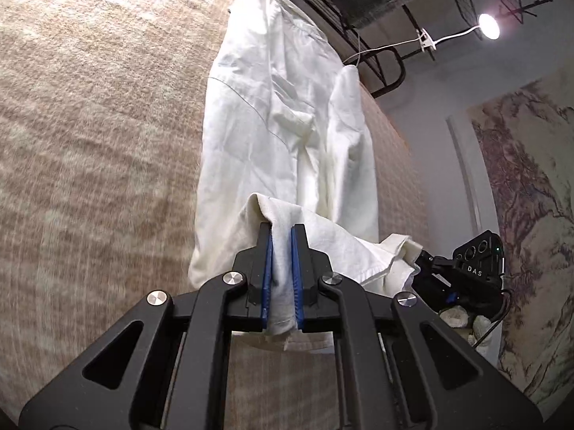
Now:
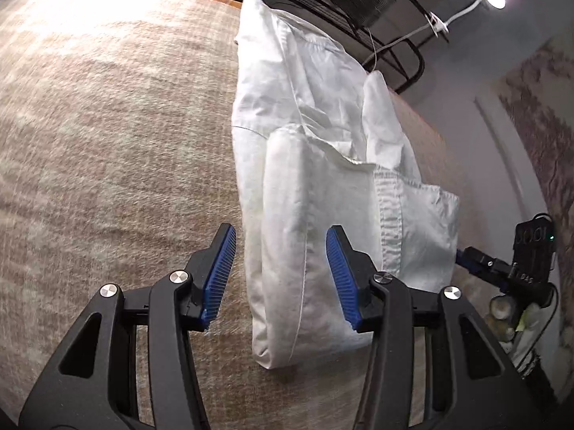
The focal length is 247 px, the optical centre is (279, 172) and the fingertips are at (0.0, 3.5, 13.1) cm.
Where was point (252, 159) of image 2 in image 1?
[220, 106]
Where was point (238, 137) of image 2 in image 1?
[212, 86]
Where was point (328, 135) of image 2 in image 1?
[292, 104]
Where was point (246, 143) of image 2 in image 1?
[218, 92]
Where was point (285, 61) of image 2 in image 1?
[268, 34]
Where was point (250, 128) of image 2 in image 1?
[224, 81]
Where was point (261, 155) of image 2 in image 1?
[228, 104]
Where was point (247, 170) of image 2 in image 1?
[213, 113]
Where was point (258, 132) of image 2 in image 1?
[230, 86]
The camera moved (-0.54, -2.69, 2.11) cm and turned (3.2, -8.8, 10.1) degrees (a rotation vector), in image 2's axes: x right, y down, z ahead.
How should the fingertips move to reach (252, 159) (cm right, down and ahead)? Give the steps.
In image 1: (220, 106)
Lens distortion: too large to triangulate
Estimated depth ≈ 17.4 cm
Right of the camera = (x - centre x) * depth / focal length = (252 - 279) * 17.4 / 247 = -1.9 cm
Down from the camera = (y - centre y) * depth / focal length = (159 - 172) * 17.4 / 247 = -0.9 cm
From the fingertips = (right, down, depth) - fingertips = (-1.9, -0.9, 17.4) - (0.0, 3.5, 13.1) = (-1.9, -4.4, 4.3) cm
Between the fingers? no
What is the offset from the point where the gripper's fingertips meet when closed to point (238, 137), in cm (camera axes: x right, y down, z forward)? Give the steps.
In image 1: (212, 86)
Lens distortion: too large to triangulate
Estimated depth ≈ 18.2 cm
Right of the camera = (x - centre x) * depth / focal length = (238 - 279) * 18.2 / 247 = -3.0 cm
Down from the camera = (y - centre y) * depth / focal length = (137 - 172) * 18.2 / 247 = -2.6 cm
From the fingertips = (right, down, depth) - fingertips = (-3.0, -2.6, 18.2) - (0.0, 3.5, 13.1) = (-3.0, -6.1, 5.1) cm
Between the fingers? no
